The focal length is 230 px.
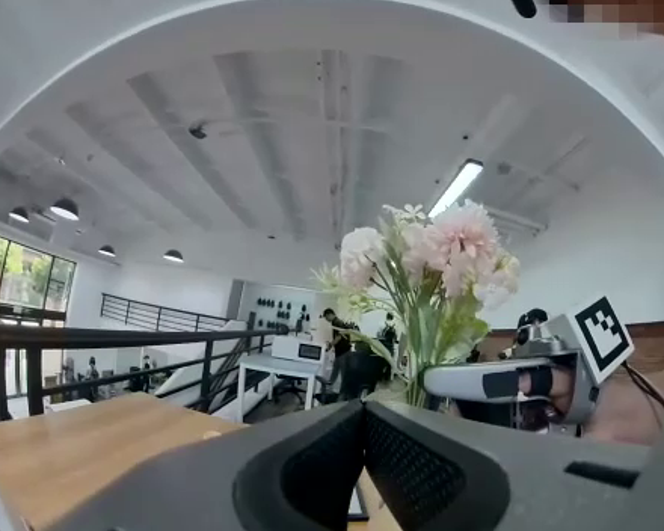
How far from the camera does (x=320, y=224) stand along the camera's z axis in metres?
5.537

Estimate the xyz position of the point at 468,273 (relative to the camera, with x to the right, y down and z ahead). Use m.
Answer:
(0.098, 0.004, 0.147)

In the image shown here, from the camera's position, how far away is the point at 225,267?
247.90 inches

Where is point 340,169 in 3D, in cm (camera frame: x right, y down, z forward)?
(10.0, -134.9, 312.4)

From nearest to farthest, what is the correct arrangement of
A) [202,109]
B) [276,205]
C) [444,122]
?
1. [444,122]
2. [202,109]
3. [276,205]

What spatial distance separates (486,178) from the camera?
250.4 cm

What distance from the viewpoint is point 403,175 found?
320.5 centimetres

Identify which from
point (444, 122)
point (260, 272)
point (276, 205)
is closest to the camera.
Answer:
point (444, 122)

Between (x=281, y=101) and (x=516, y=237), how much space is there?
3.860 meters

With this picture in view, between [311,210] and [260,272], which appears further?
[260,272]

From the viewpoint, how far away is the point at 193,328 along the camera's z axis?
6.195 m

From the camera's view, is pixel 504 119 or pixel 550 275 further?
pixel 550 275

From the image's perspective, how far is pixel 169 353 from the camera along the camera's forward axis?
243.63 inches

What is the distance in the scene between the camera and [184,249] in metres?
6.380

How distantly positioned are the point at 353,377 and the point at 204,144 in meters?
4.191

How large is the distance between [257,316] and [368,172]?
4808mm

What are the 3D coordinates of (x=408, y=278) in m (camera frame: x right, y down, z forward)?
(0.060, 0.010, 0.174)

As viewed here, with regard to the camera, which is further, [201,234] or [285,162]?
[201,234]

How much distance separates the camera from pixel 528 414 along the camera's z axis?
0.121 metres

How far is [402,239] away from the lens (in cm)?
17.5

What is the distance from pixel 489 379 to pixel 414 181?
359.3 centimetres

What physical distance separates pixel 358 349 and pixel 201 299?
597.0 centimetres

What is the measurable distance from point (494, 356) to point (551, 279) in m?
1.641
